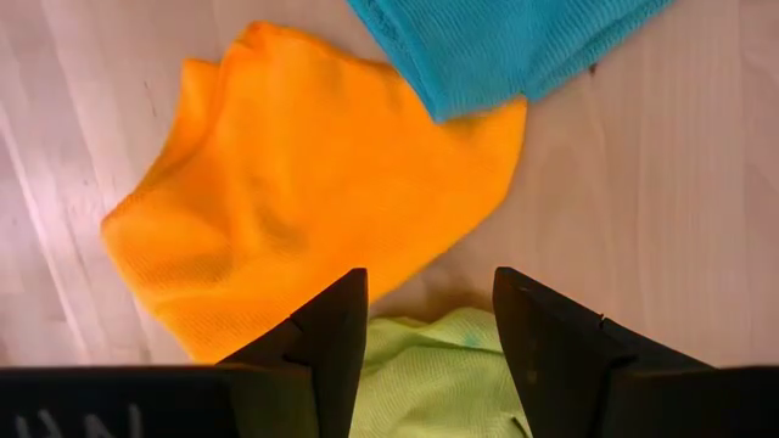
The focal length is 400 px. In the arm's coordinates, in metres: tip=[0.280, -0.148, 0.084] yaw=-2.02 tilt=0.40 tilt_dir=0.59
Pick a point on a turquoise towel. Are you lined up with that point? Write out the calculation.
Turquoise towel: pixel (480, 52)
Going straight down, the gripper lands at: (477, 234)
Error right in the picture: about 0.002 m
Error up in the picture: about 0.080 m
Picture right, in the arm's axes = (cos(yaw), sin(yaw)) = (cos(-2.02), sin(-2.02)) = (-0.434, -0.901)
Picture up, in the arm's axes = (-sin(yaw), cos(yaw)) = (0.901, -0.434)
Move = error right * picture right + error up * picture up = 0.002 * (-0.434, -0.901) + 0.080 * (0.901, -0.434) = (0.071, -0.037) m
New position = tip + move = (0.280, -0.148) + (0.071, -0.037) = (0.351, -0.185) m
Length of the move = sqrt(0.071^2 + (-0.037)^2) = 0.080 m
Lined up (within 0.02 m)? 0.080 >= 0.02, so no
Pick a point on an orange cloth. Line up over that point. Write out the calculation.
Orange cloth: pixel (309, 183)
Going straight down, the gripper lands at: (477, 234)
Error right in the picture: about -0.083 m
Error up in the picture: about 0.025 m
Picture right, in the arm's axes = (cos(yaw), sin(yaw)) = (cos(-2.02), sin(-2.02)) = (-0.434, -0.901)
Picture up, in the arm's axes = (-sin(yaw), cos(yaw)) = (0.901, -0.434)
Move = error right * picture right + error up * picture up = -0.083 * (-0.434, -0.901) + 0.025 * (0.901, -0.434) = (0.059, 0.064) m
New position = tip + move = (0.280, -0.148) + (0.059, 0.064) = (0.339, -0.084) m
Length of the move = sqrt(0.059^2 + 0.064^2) = 0.087 m
Lined up before the move (within 0.02 m)? 0.087 >= 0.02, so no
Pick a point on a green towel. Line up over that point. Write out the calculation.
Green towel: pixel (436, 391)
Going straight down, the gripper lands at: (477, 234)
Error right in the picture: about -0.015 m
Error up in the picture: about -0.078 m
Picture right, in the arm's axes = (cos(yaw), sin(yaw)) = (cos(-2.02), sin(-2.02)) = (-0.434, -0.901)
Picture up, in the arm's axes = (-sin(yaw), cos(yaw)) = (0.901, -0.434)
Move = error right * picture right + error up * picture up = -0.015 * (-0.434, -0.901) + (-0.078) * (0.901, -0.434) = (-0.064, 0.047) m
New position = tip + move = (0.280, -0.148) + (-0.064, 0.047) = (0.216, -0.101) m
Length of the move = sqrt((-0.064)^2 + 0.047^2) = 0.079 m
Lined up before the move (within 0.02 m)? 0.079 >= 0.02, so no
